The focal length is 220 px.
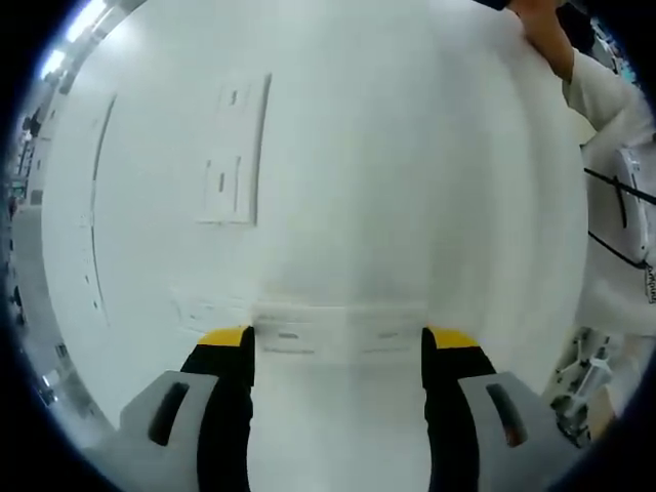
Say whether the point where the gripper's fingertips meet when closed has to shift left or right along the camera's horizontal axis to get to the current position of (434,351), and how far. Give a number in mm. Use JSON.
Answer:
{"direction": "right", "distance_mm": 43}

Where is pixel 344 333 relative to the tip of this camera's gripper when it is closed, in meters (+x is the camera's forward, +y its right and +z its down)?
(0.003, 0.008, 0.008)

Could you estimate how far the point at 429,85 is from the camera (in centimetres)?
11.3

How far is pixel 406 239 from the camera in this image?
0.122m

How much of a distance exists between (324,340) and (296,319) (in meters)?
0.023

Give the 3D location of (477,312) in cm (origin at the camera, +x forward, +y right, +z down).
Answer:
(12.4, 10.0, 5.1)

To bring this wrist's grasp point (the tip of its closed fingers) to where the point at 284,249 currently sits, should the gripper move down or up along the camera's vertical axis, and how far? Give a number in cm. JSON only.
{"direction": "up", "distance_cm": 4.5}

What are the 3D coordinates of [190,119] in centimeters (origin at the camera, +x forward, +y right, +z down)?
(11.8, -11.0, -9.1)

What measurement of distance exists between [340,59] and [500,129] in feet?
0.422

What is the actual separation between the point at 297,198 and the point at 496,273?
5.64 inches

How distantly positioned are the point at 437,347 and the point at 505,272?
0.095 meters

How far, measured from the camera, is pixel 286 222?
0.401ft

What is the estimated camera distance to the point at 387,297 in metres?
0.125

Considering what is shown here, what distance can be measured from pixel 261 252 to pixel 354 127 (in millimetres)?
93

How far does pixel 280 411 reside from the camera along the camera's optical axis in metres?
0.134

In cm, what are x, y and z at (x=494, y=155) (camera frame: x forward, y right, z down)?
(11.6, 11.3, -6.0)

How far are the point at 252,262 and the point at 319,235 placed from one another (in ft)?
0.145

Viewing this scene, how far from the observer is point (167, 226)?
0.124 m

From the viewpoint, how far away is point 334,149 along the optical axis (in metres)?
0.119

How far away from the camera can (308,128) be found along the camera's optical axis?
11.8 centimetres

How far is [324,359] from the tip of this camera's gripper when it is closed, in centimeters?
2.9

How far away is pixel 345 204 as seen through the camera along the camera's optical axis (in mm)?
121
